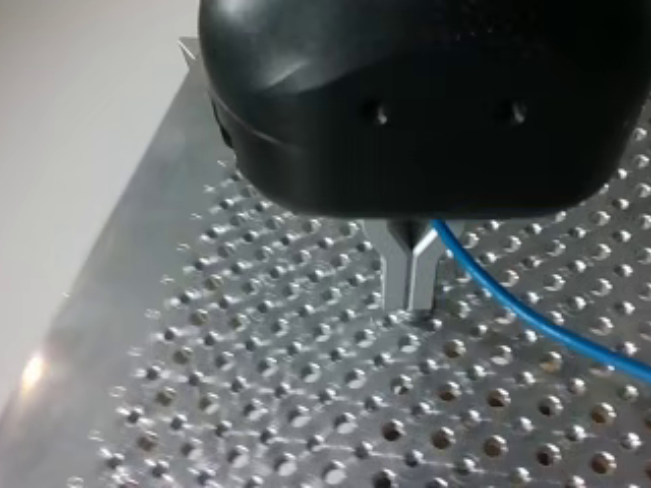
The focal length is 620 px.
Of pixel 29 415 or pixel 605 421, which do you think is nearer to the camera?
pixel 605 421

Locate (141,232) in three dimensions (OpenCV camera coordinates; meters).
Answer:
(-0.097, -0.006, 0.333)

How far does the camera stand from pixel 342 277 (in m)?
0.30

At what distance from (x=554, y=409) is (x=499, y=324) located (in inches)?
1.68

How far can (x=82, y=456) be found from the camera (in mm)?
262

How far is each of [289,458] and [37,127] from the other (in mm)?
307

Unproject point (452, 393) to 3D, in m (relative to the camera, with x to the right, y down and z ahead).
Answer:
(0.054, 0.063, 0.257)

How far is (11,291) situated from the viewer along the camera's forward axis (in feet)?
1.11

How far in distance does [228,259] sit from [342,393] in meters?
0.10

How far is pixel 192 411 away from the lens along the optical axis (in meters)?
0.27

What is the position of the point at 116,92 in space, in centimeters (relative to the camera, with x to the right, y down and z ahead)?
(-14.7, -10.7, 45.3)

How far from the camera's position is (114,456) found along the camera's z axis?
26.0 cm

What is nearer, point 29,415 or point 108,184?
point 29,415

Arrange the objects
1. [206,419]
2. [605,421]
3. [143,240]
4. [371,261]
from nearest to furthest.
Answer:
1. [605,421]
2. [206,419]
3. [371,261]
4. [143,240]

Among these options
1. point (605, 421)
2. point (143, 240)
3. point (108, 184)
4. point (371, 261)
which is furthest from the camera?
point (108, 184)

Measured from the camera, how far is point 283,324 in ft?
0.94

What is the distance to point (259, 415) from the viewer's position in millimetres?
261

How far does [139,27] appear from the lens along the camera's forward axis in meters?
0.50

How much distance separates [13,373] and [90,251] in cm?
7.5

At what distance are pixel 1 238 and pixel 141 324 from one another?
0.410 ft

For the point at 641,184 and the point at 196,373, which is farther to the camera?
the point at 641,184

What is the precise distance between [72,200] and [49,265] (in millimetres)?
50

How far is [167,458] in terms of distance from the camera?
256 mm
